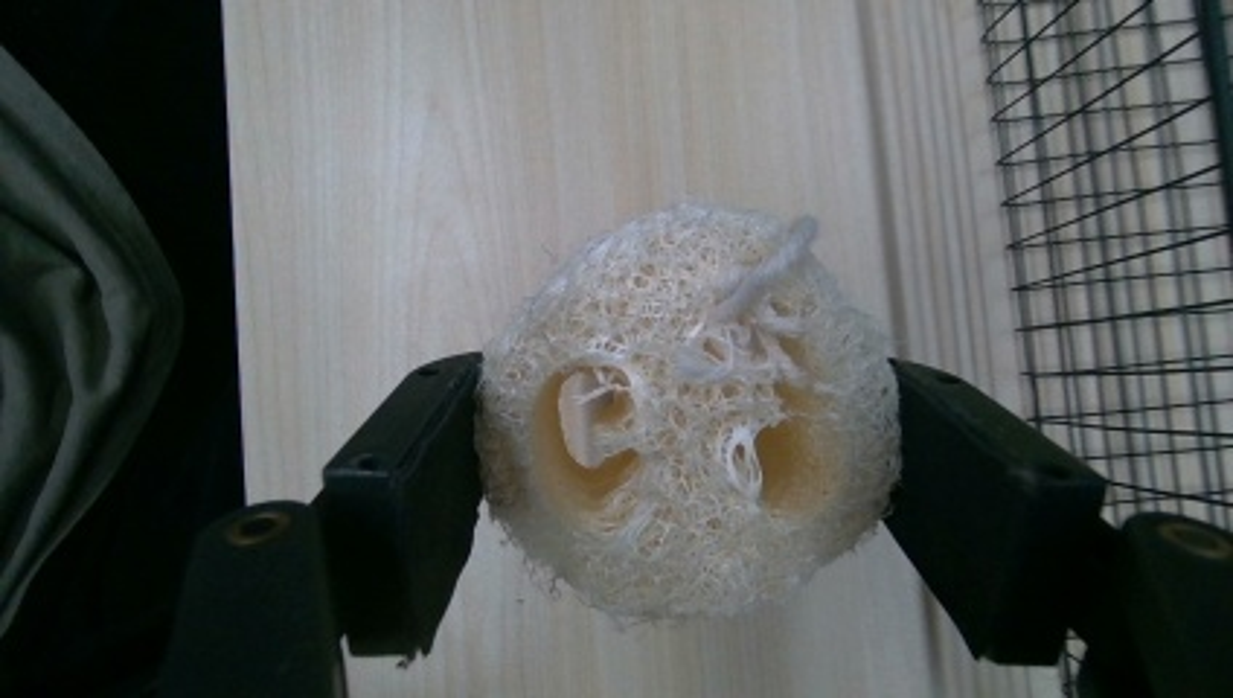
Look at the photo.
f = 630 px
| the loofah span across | 5.2 cm |
